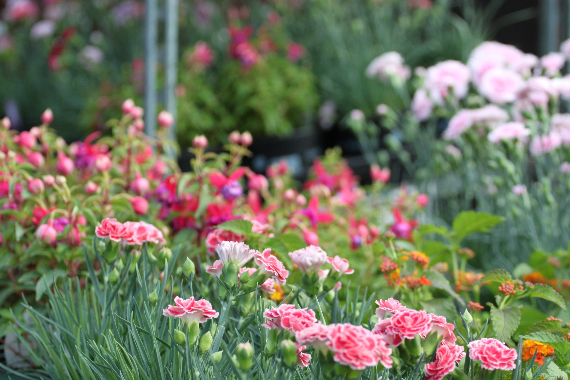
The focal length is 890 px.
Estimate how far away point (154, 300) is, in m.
0.676
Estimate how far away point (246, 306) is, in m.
0.658
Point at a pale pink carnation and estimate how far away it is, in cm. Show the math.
Pixel: (190, 310)
Endpoints: (163, 309), (217, 312)
Size in pixels = √((217 - 163)² + (312 - 309)²) = 54 px
Actual size ≈ 3.8 cm
Distance = focal length · actual size / size in pixels = 890 · 3.8 / 54 = 62.6 cm
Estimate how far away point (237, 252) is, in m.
0.642
